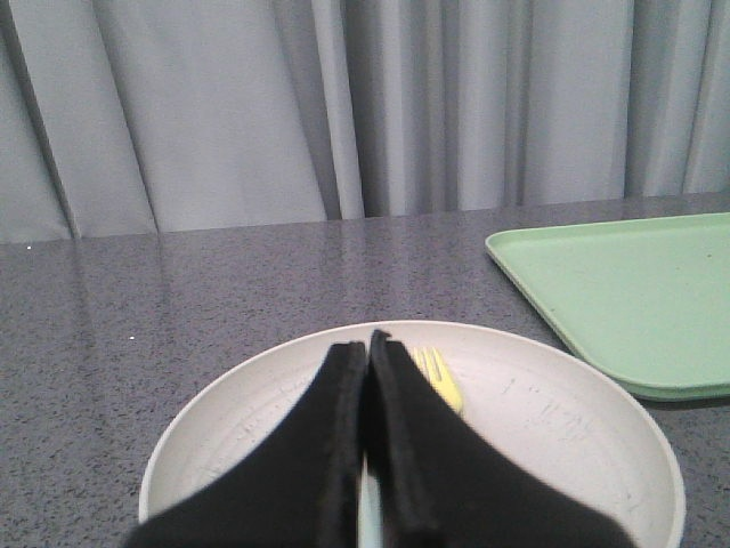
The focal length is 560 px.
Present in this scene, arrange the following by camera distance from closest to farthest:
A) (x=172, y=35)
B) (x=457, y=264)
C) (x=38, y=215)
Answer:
(x=457, y=264)
(x=172, y=35)
(x=38, y=215)

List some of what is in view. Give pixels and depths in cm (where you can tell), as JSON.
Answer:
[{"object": "plate", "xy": [548, 400], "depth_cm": 27.1}, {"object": "fork", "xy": [439, 378]}]

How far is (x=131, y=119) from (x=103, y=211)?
4.29 inches

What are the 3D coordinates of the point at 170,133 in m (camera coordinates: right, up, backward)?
(-0.213, 0.126, -0.614)

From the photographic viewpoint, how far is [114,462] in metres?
0.262

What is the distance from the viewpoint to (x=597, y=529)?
2.27 inches

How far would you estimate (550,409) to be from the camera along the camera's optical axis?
0.875 ft

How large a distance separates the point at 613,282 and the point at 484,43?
0.304 meters

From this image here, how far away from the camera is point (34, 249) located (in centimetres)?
61.1

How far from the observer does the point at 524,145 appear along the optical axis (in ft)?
2.147

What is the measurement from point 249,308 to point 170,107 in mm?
295

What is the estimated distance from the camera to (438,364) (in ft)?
0.995

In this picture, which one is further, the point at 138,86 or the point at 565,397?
the point at 138,86

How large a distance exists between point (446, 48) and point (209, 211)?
0.323m

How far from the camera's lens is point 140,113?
606mm

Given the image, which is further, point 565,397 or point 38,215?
point 38,215

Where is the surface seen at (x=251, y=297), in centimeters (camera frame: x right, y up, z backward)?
(-9.1, -3.9, -44.2)

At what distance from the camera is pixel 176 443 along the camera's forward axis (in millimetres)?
235
